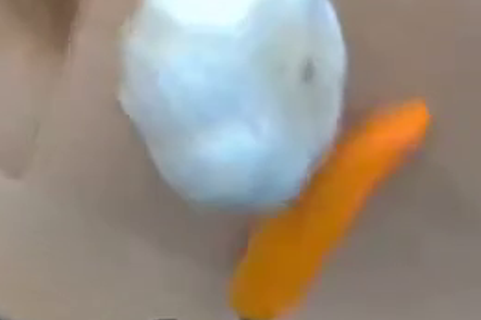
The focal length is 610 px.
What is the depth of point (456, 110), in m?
0.103
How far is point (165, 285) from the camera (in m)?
0.138
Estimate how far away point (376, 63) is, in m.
0.101
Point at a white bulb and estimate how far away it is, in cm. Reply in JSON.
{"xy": [232, 80], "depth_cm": 7.9}
